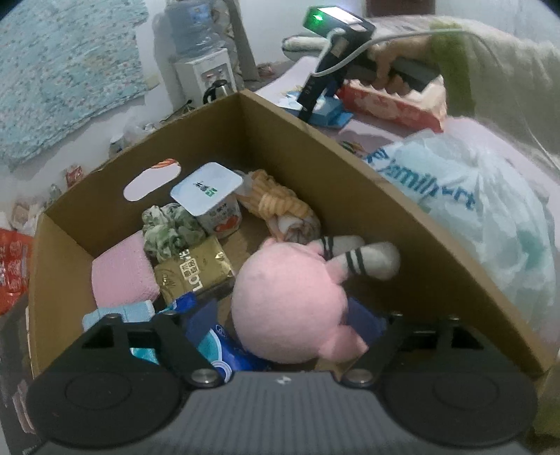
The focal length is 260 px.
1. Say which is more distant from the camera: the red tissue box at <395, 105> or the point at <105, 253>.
red tissue box at <395, 105>
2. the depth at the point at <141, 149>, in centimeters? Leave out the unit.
25.2
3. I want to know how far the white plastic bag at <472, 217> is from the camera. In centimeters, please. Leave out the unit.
14.3
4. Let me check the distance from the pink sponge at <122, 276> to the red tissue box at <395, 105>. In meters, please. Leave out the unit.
0.451
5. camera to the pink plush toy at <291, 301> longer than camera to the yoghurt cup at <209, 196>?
No.
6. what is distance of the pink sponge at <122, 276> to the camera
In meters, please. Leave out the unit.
0.245
